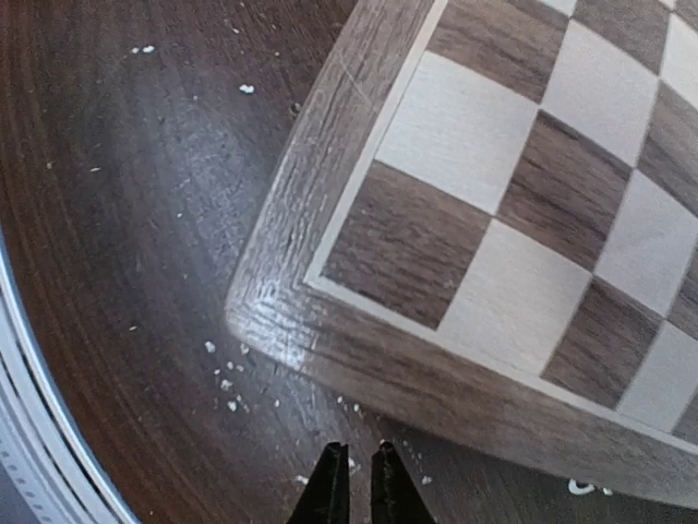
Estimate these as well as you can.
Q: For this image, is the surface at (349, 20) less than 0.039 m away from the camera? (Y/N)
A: N.
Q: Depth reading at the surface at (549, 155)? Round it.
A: 0.08 m.
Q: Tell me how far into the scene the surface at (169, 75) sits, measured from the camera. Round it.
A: 0.11 m.
